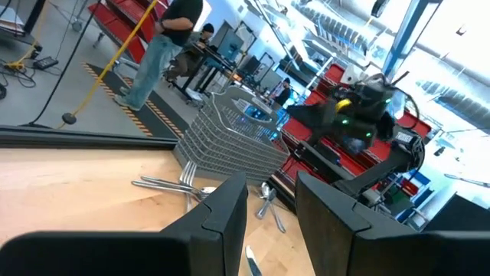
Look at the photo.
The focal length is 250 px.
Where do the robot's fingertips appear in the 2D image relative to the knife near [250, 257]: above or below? Above.
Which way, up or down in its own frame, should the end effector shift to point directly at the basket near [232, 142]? Down.
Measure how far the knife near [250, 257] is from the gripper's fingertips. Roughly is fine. Around 35cm.
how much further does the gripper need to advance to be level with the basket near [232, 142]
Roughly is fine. Around 39cm.
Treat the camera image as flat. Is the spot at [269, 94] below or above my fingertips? Above.
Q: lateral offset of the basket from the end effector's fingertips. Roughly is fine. Left by 4cm.
